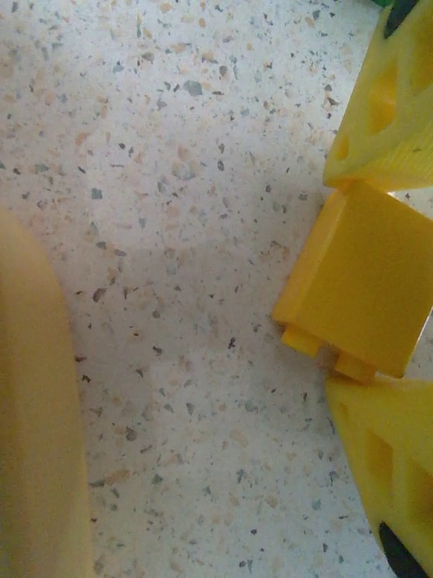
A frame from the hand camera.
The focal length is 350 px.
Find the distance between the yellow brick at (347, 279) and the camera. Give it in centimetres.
8.2 centimeters.
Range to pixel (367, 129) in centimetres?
6.9 centimeters.
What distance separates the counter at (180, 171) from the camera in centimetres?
9.3 centimeters.
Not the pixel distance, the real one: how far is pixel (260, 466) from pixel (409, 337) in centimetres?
5.0 centimeters.
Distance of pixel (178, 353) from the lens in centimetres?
9.0 centimeters.
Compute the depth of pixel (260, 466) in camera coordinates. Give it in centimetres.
9.2 centimeters.
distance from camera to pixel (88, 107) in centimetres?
9.0 centimeters.
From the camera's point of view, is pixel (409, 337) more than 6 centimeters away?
Yes.
